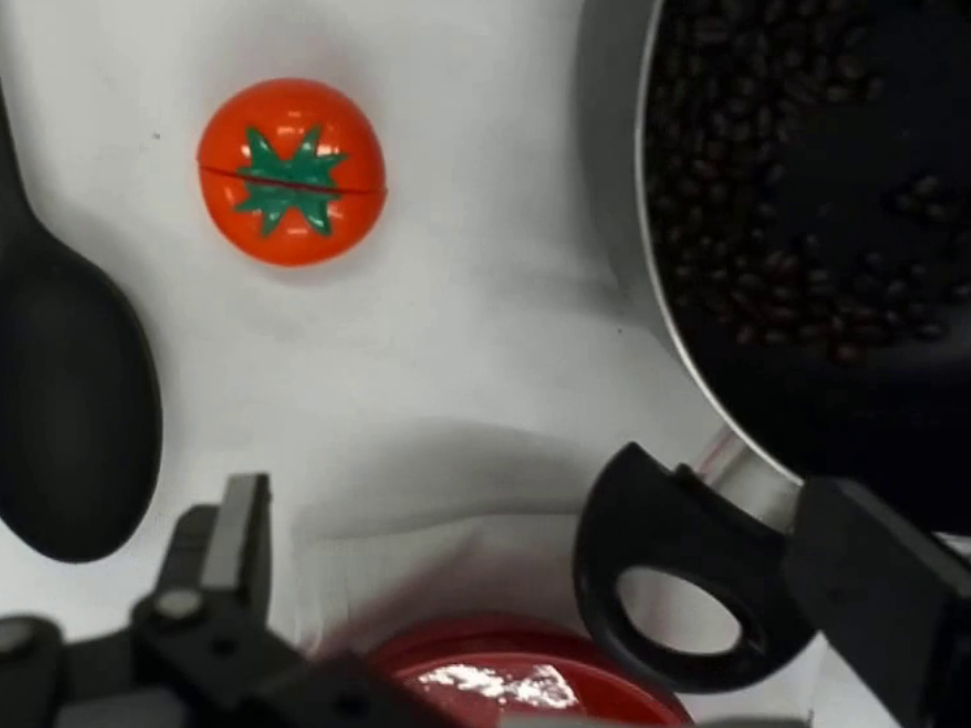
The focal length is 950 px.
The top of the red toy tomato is 50 millimetres above the tabletop.
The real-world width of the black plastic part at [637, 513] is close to 69 millimetres.
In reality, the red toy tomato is 55 millimetres wide.
